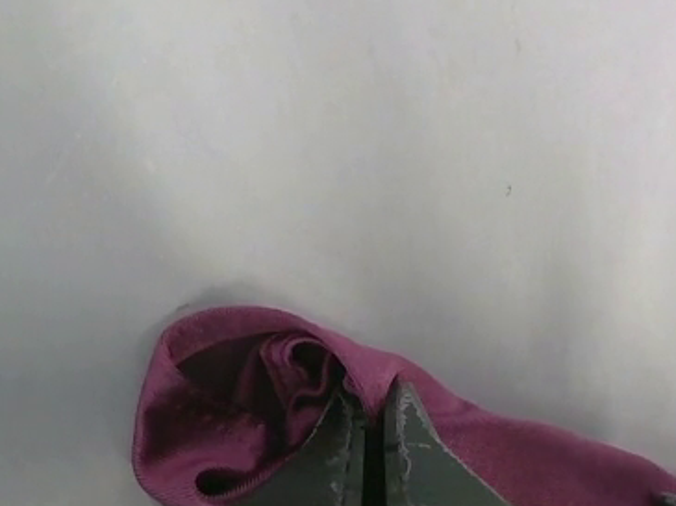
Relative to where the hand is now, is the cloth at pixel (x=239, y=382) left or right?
left
